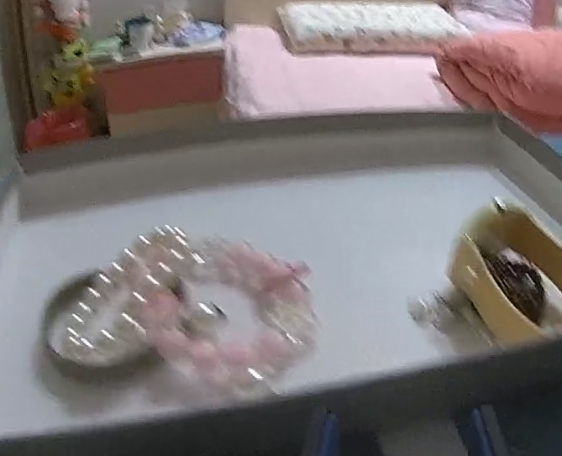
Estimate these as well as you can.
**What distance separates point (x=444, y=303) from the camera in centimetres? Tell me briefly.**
Approximately 21.4 centimetres.

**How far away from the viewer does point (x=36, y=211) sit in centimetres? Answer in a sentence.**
It's 29.2 centimetres away.

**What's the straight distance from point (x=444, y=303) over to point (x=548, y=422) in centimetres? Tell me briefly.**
Roughly 7.2 centimetres.

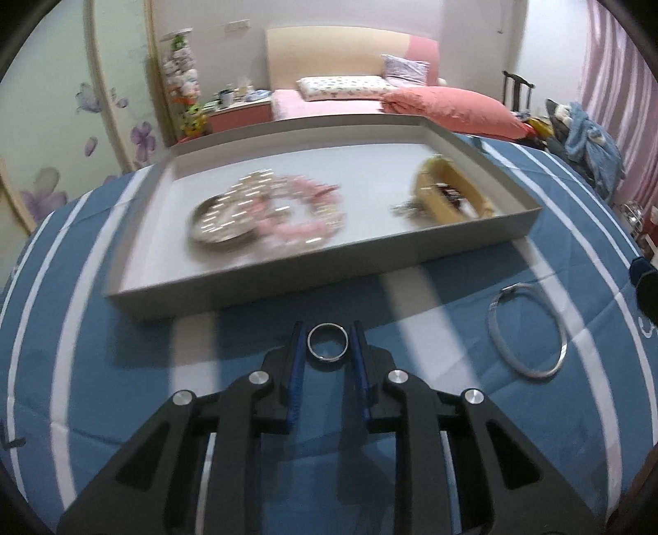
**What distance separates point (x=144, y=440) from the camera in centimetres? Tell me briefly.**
Approximately 4.3 centimetres.

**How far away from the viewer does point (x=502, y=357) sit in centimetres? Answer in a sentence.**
It's 11.4 centimetres away.

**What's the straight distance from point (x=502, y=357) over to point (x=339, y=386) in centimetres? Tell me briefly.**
Roughly 9.6 centimetres.

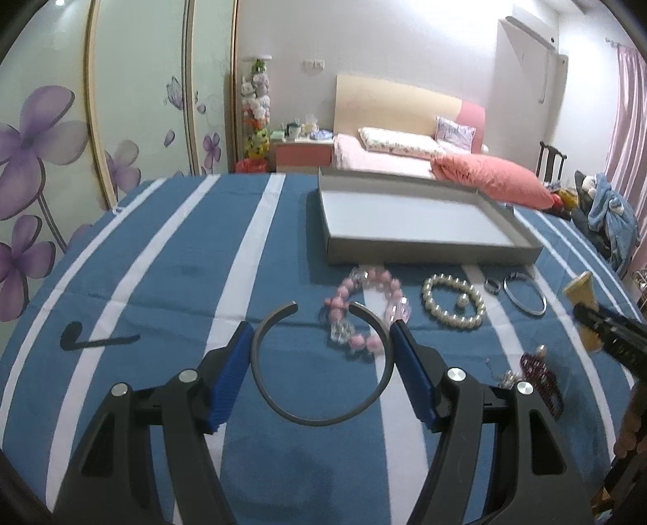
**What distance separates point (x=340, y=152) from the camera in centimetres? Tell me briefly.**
Approximately 166.4 centimetres.

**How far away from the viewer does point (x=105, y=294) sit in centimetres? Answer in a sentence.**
It's 19.8 centimetres away.

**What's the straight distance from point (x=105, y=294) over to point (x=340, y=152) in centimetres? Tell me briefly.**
Roughly 171.0 centimetres.

